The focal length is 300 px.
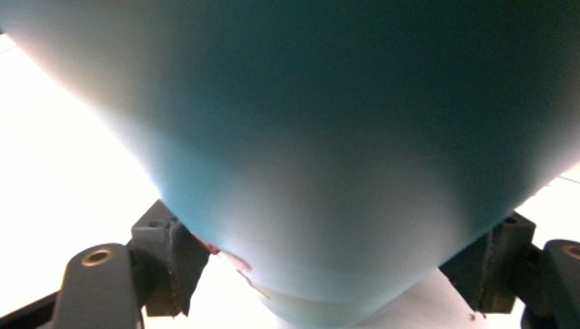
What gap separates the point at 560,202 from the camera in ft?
0.547

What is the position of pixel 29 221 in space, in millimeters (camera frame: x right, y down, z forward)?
(-147, 32, 167)

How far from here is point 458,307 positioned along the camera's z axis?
0.132 metres

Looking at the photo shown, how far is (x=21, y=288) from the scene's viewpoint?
0.439ft

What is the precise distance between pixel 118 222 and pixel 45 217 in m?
0.043

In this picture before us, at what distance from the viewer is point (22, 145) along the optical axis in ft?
0.679

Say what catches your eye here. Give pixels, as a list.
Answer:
- teal cup (328, 137)

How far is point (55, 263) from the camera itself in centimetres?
15.0

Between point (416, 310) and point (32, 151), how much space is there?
256 millimetres

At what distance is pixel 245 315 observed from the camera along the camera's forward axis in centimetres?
12.8

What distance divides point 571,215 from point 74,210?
279 millimetres

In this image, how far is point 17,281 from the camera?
5.51 inches

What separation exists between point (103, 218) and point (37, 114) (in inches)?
5.15

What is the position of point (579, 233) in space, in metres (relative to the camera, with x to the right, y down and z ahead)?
(0.151, 0.036, 0.155)

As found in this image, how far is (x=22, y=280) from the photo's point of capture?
13.9 cm
